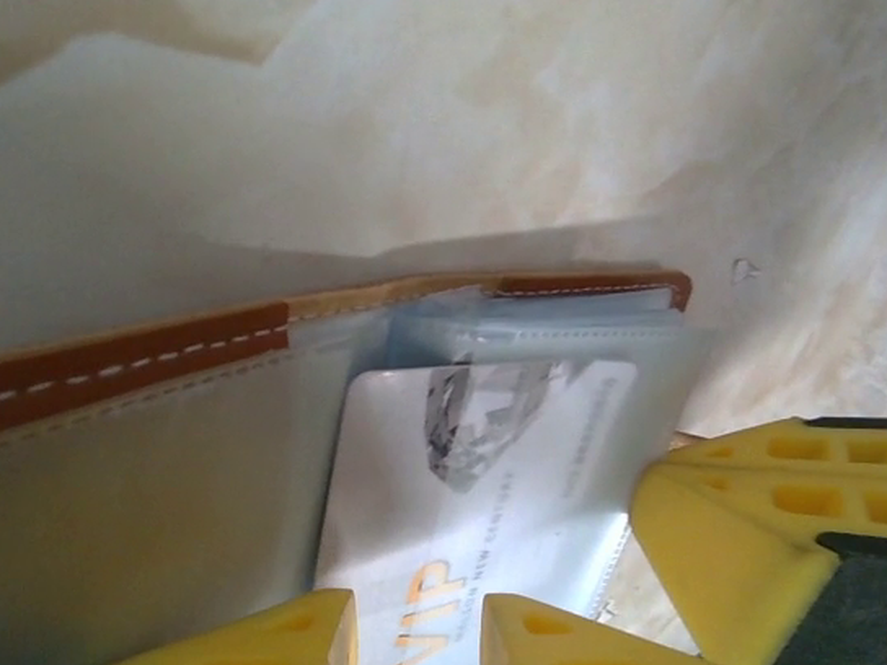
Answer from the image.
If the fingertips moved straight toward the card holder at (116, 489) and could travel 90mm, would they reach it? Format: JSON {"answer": true}
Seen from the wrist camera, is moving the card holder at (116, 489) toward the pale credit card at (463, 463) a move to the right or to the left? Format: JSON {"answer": "right"}
